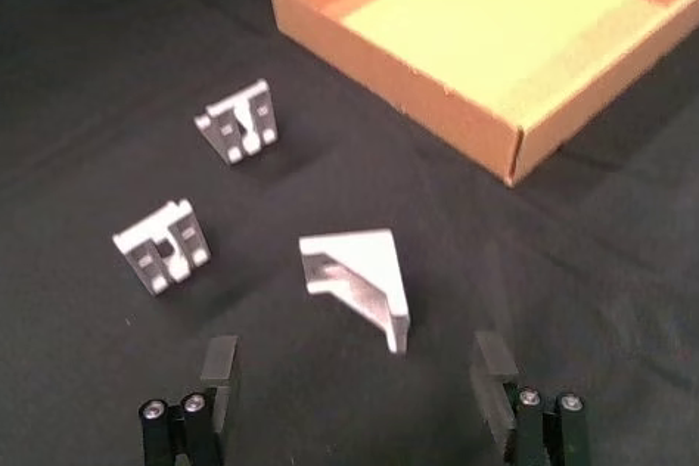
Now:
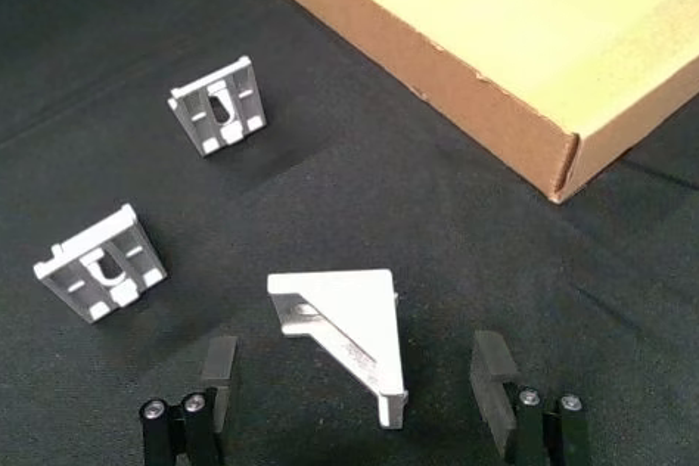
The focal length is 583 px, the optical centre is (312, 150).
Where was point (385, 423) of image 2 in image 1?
[393, 349]
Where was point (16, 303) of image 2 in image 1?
[86, 285]
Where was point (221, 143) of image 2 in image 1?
[243, 154]
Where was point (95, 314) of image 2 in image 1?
[156, 287]
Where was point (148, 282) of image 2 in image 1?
[196, 262]
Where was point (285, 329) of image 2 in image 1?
[310, 288]
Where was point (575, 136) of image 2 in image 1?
[520, 131]
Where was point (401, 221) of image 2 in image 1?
[393, 205]
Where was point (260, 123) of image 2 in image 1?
[273, 136]
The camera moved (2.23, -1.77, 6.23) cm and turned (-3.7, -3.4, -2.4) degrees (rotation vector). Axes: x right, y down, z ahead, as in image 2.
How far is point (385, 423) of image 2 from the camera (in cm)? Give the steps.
In image 1: (393, 349)
Lens distortion: small
With the camera's turn undone = (393, 349) rotated by (3.7, 3.4, 2.4) degrees = (419, 313)
Parallax in y = 313 - 423 = -110 px
Pixels from centre = 313 - 150 = 163 px
Depth = (focal length * move down - pixels from centre * move ahead) / parallax = (583 * (-1.77) - 163 * 6.23) / (-110) = (-1031.91 - 1015.49) / (-110) = -2047.4 / (-110) = 18.6 cm
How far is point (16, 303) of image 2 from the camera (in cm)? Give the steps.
In image 1: (86, 285)
Lens distortion: small
With the camera's turn undone = (86, 285) rotated by (3.7, 3.4, 2.4) degrees = (123, 235)
Parallax in x = 123 - 16 = 107 px
Pixels from centre = 123 - 312 = -189 px
Depth = (focal length * move right - pixels from centre * move ahead) / parallax = (583 * 2.23 - (-189) * 6.23) / 107 = (1300.09 - (-1177.47)) / 107 = 2477.56 / 107 = 23.2 cm
